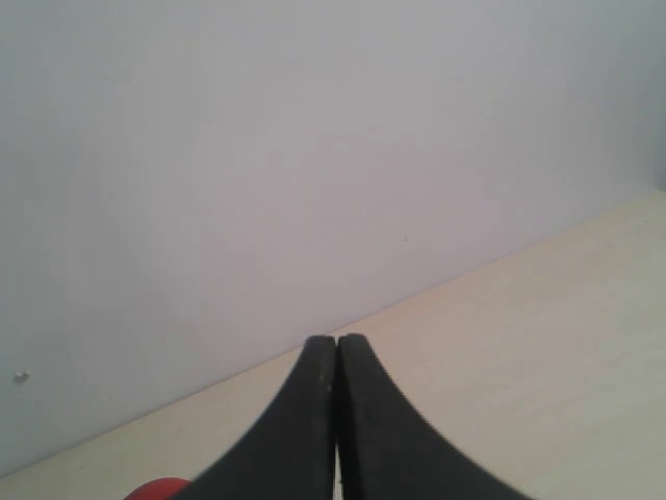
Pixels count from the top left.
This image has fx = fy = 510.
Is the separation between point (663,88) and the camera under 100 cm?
yes

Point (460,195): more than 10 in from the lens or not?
yes

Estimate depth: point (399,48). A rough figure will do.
around 56 cm

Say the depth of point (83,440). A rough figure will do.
around 71 cm

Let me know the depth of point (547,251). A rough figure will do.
around 66 cm

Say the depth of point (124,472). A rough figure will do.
around 60 cm

